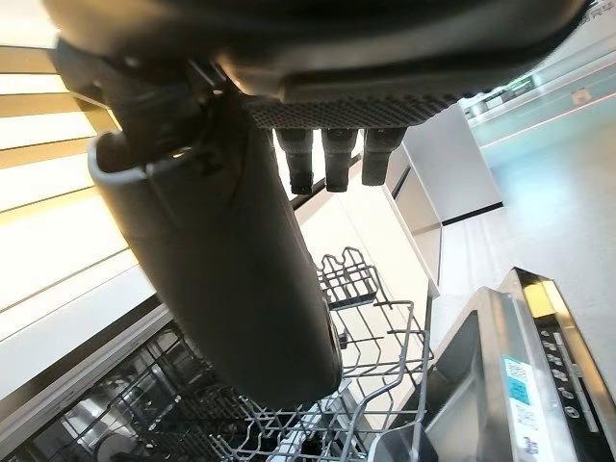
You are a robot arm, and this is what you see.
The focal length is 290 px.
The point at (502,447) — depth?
22.2 cm
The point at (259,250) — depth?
6.3 cm
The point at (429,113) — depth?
7.6 cm
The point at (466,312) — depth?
42.8 cm
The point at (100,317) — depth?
30.4 cm
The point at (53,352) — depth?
26.6 cm
